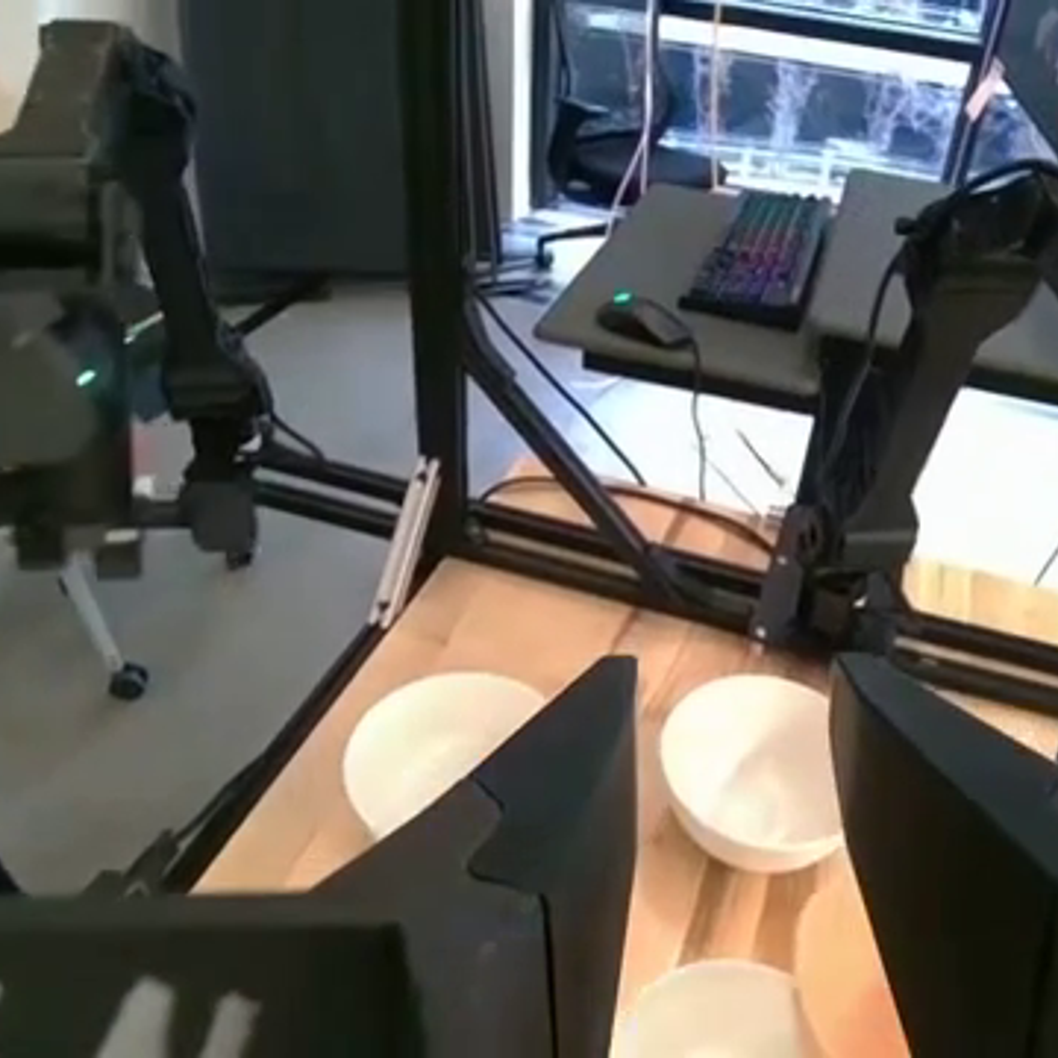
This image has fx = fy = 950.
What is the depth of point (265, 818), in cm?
68.1
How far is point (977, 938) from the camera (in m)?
0.07
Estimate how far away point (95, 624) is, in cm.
185.3
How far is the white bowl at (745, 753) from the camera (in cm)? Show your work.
Real size ≈ 14.7 cm
Edges: (737, 676), (761, 871)
Size in pixels = sqrt((761 - 737)^2 + (871 - 676)^2) = 196 px
Distance from the camera = focal length * real size / size in pixels = 950 * 14.7 / 196 = 71.2 cm
